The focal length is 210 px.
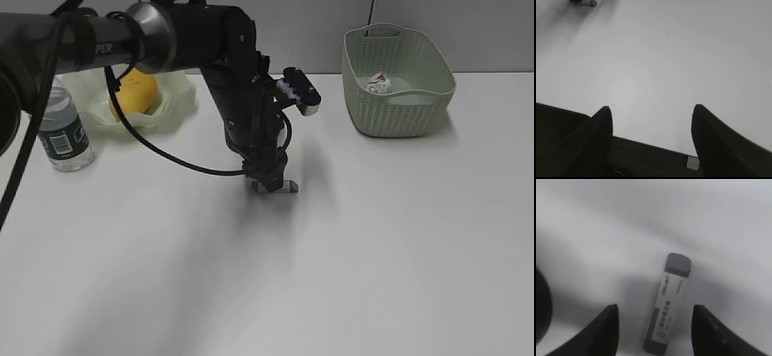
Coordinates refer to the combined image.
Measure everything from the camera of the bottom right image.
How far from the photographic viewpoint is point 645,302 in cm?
14.5

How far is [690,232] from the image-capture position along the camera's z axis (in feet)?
0.463

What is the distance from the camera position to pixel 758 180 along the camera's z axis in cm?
13.6

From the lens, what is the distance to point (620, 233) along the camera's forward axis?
14.2cm

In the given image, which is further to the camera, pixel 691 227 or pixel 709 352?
pixel 691 227

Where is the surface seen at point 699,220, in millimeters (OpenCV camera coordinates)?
(31, -32, 140)

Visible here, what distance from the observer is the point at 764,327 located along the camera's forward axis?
5.69 inches

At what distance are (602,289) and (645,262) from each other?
0.119 feet

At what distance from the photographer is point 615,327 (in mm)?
110

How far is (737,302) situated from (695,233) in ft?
0.184

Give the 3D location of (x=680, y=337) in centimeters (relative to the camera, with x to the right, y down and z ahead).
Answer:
(1.9, 4.8, 14.5)

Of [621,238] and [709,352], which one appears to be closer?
[709,352]

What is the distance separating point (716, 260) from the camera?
0.466ft

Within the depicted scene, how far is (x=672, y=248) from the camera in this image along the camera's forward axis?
14.2 cm

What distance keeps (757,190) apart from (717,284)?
0.220ft

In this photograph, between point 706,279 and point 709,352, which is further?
point 706,279

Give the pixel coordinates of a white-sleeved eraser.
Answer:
(672, 301)

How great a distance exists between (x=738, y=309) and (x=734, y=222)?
59mm
